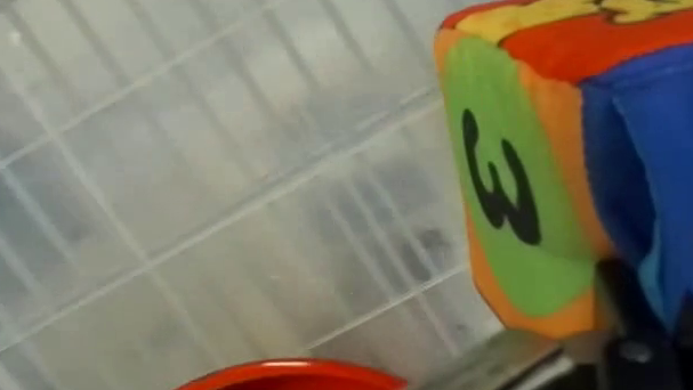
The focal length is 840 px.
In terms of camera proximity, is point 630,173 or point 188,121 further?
point 188,121

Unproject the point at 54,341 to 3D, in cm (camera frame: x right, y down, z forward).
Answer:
(-11.4, 5.9, 36.0)

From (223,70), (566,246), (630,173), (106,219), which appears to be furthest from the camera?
(106,219)

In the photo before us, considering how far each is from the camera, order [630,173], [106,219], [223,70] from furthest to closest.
[106,219] → [223,70] → [630,173]

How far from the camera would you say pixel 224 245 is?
0.338m

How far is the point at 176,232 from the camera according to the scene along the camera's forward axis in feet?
1.115

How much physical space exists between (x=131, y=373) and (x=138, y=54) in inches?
5.05

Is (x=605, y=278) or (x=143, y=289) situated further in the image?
(x=143, y=289)

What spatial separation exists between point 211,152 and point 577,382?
0.230 m

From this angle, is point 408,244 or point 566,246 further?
point 408,244

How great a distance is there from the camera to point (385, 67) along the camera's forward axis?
1.017 feet

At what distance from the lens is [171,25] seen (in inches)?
12.58

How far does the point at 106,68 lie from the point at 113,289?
0.281ft

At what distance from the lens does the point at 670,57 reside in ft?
0.446

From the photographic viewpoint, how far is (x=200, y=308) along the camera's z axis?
1.136 ft

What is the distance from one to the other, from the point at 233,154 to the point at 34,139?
7.3 centimetres

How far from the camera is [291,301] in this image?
33.9cm

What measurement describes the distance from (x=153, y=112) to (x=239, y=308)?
0.082m

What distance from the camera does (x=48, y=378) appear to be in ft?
1.195

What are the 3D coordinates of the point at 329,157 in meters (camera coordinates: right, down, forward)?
(-0.006, -0.014, 0.322)

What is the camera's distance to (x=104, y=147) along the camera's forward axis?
13.21 inches

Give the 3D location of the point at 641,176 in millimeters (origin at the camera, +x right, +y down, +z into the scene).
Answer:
(51, -3, 141)

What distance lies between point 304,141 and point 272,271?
0.177ft
